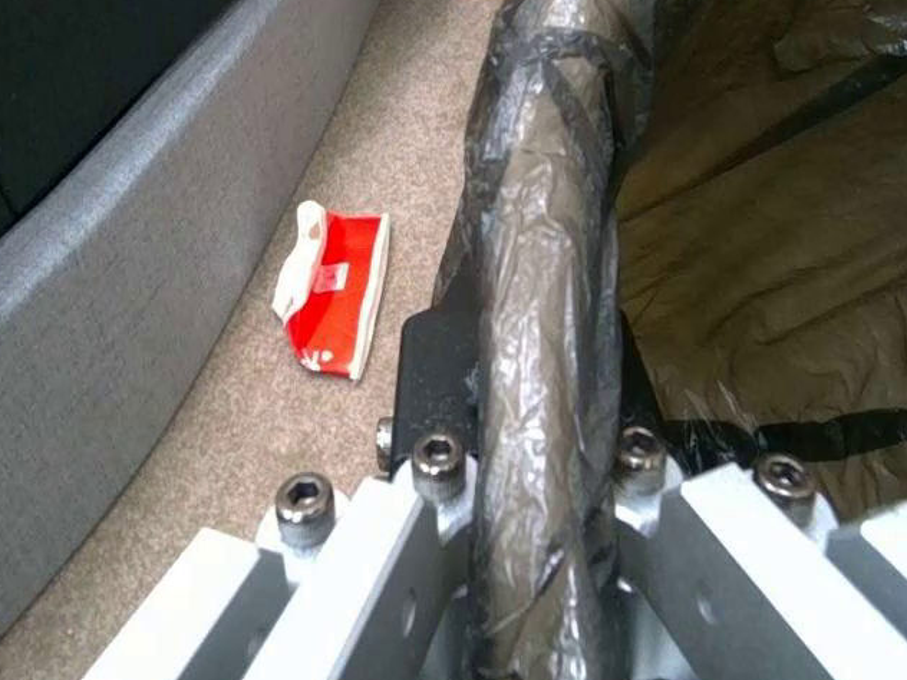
Need the red packet's length. Give it in inches.
Answer: 5.5 inches
will need to grip the red packet, how wide is it
Give it in inches.
Answer: 3.7 inches
Camera distance of the red packet? Give it in inches.
Answer: 25.8 inches
